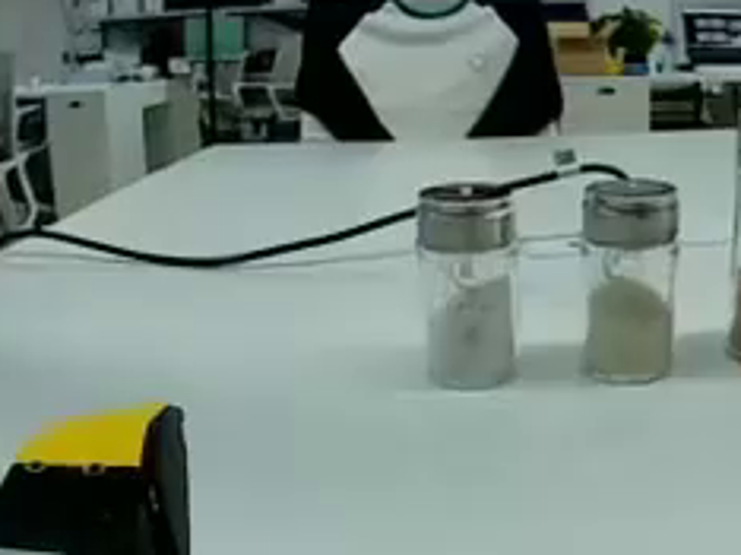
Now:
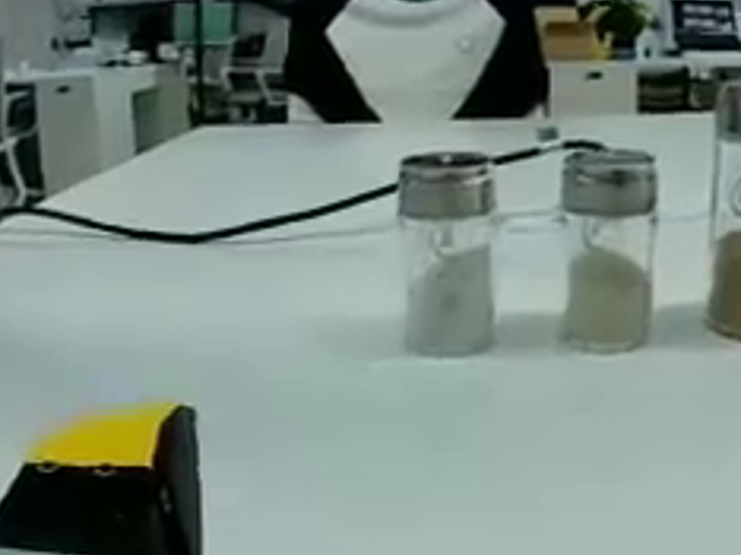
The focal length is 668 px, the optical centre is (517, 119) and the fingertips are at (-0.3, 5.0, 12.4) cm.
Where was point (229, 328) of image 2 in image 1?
[244, 354]
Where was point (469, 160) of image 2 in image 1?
[489, 193]
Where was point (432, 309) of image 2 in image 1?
[453, 341]
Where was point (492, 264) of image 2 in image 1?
[512, 294]
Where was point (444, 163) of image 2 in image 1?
[464, 195]
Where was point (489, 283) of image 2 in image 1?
[509, 314]
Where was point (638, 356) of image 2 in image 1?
[660, 387]
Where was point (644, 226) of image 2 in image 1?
[665, 256]
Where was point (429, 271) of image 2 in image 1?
[449, 302]
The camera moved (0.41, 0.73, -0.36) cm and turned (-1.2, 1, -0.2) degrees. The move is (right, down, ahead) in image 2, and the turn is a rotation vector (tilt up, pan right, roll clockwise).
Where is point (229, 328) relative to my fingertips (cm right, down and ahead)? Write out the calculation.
Match in image 1: (244, 354)
Lens distortion: too large to triangulate
Depth: about 32.0 cm
Right of the camera: about -15.3 cm
Down from the camera: about 11.1 cm
Offset = (right, down, depth) - fingertips = (-15.3, 11.1, 32.0) - (-0.3, 5.0, 12.4) = (-15.0, 6.1, 19.6) cm
Is that point where the fingertips would close? no
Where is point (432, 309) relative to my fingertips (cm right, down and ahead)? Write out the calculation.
Match in image 1: (453, 341)
Lens distortion: too large to triangulate
Depth: about 29.9 cm
Right of the camera: about -4.0 cm
Down from the camera: about 8.8 cm
Offset = (right, down, depth) - fingertips = (-4.0, 8.8, 29.9) - (-0.3, 5.0, 12.4) = (-3.7, 3.8, 17.5) cm
Is that point where the fingertips would close? no
